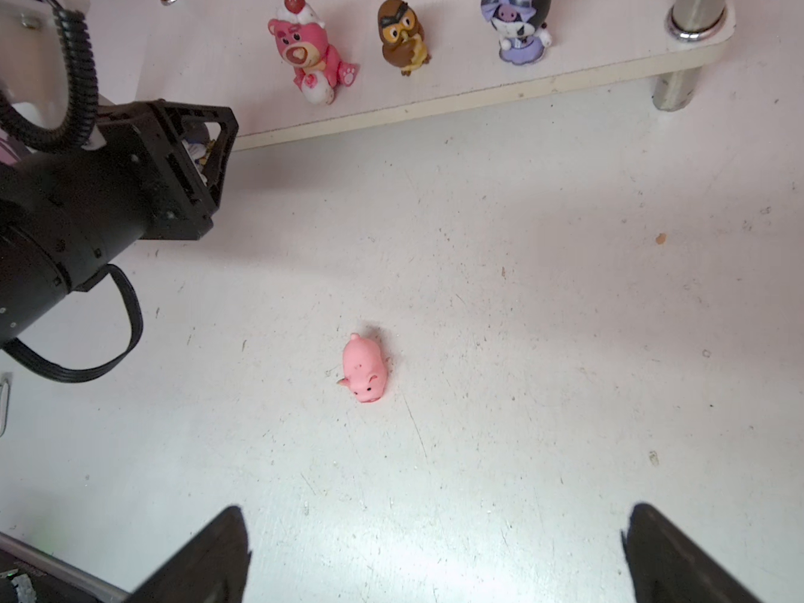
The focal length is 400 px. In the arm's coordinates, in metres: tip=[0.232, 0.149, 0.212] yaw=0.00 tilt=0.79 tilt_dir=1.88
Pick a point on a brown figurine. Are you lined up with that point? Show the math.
Brown figurine: at (400, 26)
Where the gripper would land if lowered vertically: (523, 459)
Offset right in the picture: about -0.056 m
Offset up in the picture: about 0.260 m
Picture right, in the arm's axes = (cos(yaw), sin(yaw)) = (cos(0.00), sin(0.00)) = (1.000, 0.000)
Picture up, in the arm's axes = (-sin(yaw), cos(yaw)) = (0.000, 1.000)
Move = offset right * picture right + offset up * picture up = -0.056 * (1.000, 0.000) + 0.260 * (0.000, 1.000) = (-0.056, 0.260) m
Goal = tip + move = (0.232, 0.149) + (-0.056, 0.260) = (0.176, 0.409) m
Distance to move = sqrt((-0.056)^2 + 0.260^2) = 0.266 m
Lined up (within 0.02 m)? 0.266 >= 0.02, so no
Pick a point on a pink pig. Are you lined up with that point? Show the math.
Pink pig: at (364, 367)
Where the gripper would land if lowered vertically: (523, 459)
Offset right in the picture: about -0.115 m
Offset up in the picture: about 0.060 m
Picture right, in the arm's axes = (cos(yaw), sin(yaw)) = (cos(0.00), sin(0.00)) = (1.000, 0.000)
Picture up, in the arm's axes = (-sin(yaw), cos(yaw)) = (0.000, 1.000)
Move = offset right * picture right + offset up * picture up = -0.115 * (1.000, 0.000) + 0.060 * (0.000, 1.000) = (-0.115, 0.060) m
Goal = tip + move = (0.232, 0.149) + (-0.115, 0.060) = (0.117, 0.209) m
Distance to move = sqrt((-0.115)^2 + 0.060^2) = 0.130 m
Lined up (within 0.02 m)? 0.130 >= 0.02, so no
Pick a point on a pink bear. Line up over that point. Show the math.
Pink bear: at (304, 46)
Where the gripper would land if lowered vertically: (523, 459)
Offset right in the picture: about -0.127 m
Offset up in the picture: about 0.261 m
Picture right, in the arm's axes = (cos(yaw), sin(yaw)) = (cos(0.00), sin(0.00)) = (1.000, 0.000)
Picture up, in the arm's axes = (-sin(yaw), cos(yaw)) = (0.000, 1.000)
Move = offset right * picture right + offset up * picture up = -0.127 * (1.000, 0.000) + 0.261 * (0.000, 1.000) = (-0.127, 0.261) m
Goal = tip + move = (0.232, 0.149) + (-0.127, 0.261) = (0.105, 0.410) m
Distance to move = sqrt((-0.127)^2 + 0.261^2) = 0.290 m
Lined up already (within 0.02 m)? 0.290 >= 0.02, so no
